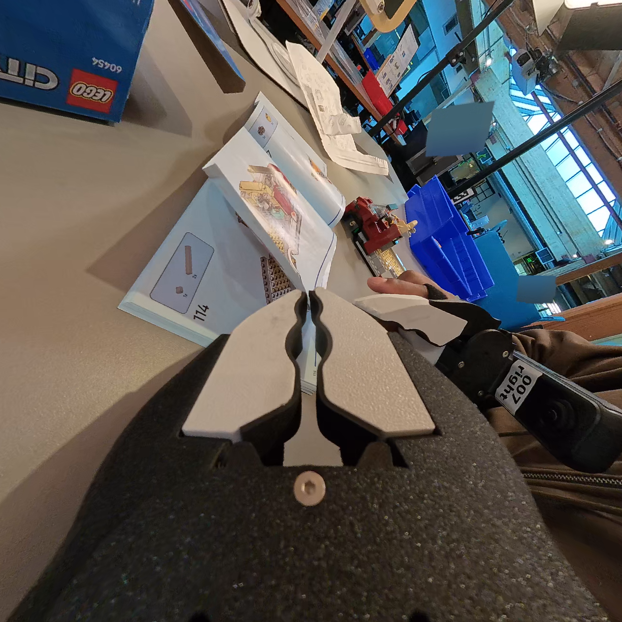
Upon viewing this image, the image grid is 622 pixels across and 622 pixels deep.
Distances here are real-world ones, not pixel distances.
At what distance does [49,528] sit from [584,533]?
341mm

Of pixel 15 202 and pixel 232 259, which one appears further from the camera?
pixel 232 259

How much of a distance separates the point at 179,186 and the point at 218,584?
0.198 m

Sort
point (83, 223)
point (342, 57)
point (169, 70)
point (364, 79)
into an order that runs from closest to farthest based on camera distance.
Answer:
1. point (83, 223)
2. point (169, 70)
3. point (342, 57)
4. point (364, 79)

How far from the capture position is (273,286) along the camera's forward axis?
0.646ft

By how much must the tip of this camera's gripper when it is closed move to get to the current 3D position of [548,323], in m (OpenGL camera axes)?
(1.321, -0.077, -1.308)

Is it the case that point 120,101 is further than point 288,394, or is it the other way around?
point 120,101

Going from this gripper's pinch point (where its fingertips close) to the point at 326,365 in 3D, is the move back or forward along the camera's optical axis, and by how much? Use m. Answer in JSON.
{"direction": "back", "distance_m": 0.063}

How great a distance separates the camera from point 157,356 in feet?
0.404

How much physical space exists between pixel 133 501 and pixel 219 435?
1.9 cm

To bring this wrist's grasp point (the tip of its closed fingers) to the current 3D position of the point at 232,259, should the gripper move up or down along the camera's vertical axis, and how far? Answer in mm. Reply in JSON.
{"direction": "up", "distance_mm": 26}

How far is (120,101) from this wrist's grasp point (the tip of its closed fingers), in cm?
15.0

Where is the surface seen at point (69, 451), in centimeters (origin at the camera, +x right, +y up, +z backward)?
(-8.4, -4.9, -9.0)

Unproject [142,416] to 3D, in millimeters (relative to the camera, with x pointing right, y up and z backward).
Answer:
(-43, -27, -67)

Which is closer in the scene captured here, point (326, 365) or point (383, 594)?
point (383, 594)

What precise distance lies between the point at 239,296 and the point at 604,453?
0.232 m

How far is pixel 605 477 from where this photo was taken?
8.79 inches

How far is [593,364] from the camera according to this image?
0.337 meters

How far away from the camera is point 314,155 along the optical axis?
1.247 feet

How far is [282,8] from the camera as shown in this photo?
53.41 inches

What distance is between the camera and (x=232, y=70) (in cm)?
16.9

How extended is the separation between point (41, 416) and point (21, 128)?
0.131 meters

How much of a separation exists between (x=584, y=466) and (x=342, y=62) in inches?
101.05

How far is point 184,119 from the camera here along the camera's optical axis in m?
0.207

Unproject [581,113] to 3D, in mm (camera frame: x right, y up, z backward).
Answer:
(1324, 963, -1275)

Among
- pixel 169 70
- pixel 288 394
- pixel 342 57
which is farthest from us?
pixel 342 57

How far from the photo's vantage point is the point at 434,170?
6.330 ft
